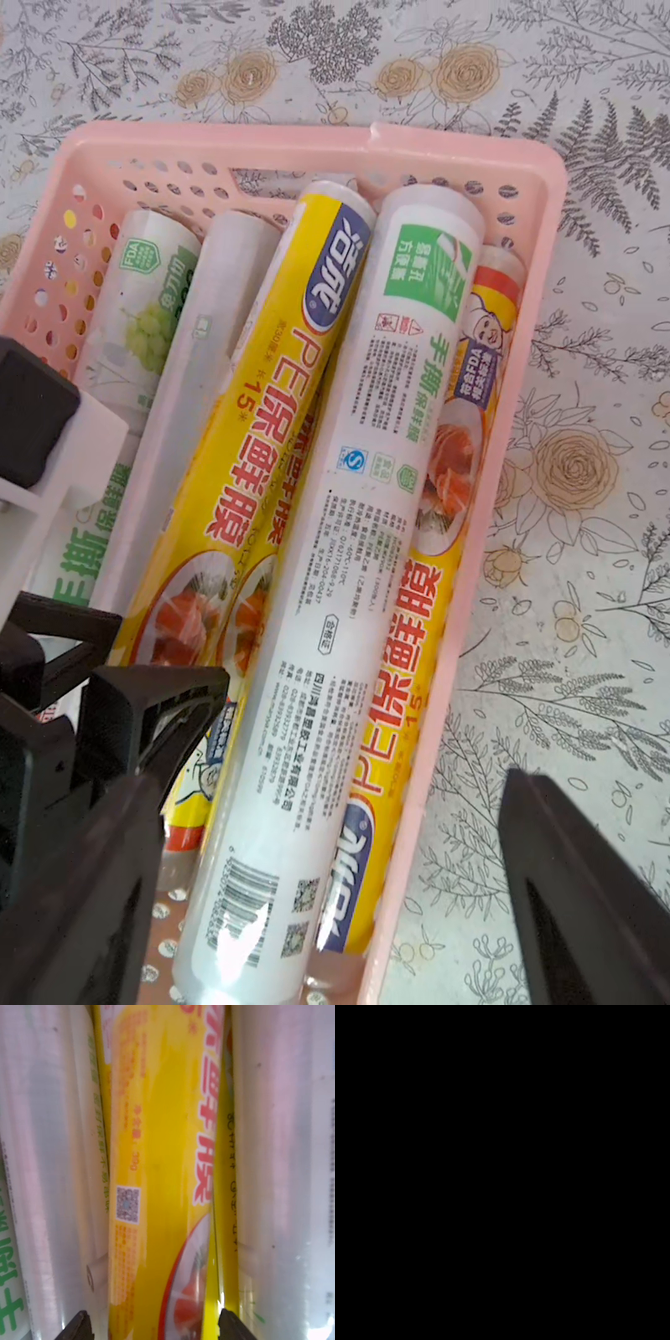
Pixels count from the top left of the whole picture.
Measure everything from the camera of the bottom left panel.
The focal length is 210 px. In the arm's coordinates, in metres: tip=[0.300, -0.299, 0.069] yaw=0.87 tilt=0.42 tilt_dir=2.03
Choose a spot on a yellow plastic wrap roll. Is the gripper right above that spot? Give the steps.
Yellow plastic wrap roll: at (157, 1167)
Going straight down, the gripper lands at: (158, 1317)
Offset right in the image ≈ -0.003 m
Offset up in the image ≈ 0.062 m
Image right, in the arm's axes = (cos(yaw), sin(yaw)) = (cos(0.87), sin(0.87)) = (0.645, 0.764)
Image up, in the arm's axes = (-sin(yaw), cos(yaw)) = (-0.764, 0.645)
Move = offset right × image right + offset up × image up = -0.003 × (0.645, 0.764) + 0.062 × (-0.764, 0.645) = (-0.049, 0.038) m
New position = tip + move = (0.300, -0.299) + (-0.049, 0.038) = (0.251, -0.261) m
Distance to move = √((-0.049)² + 0.038²) = 0.062 m
Lined up (within 0.02 m)? 0.062 ≥ 0.02, so no
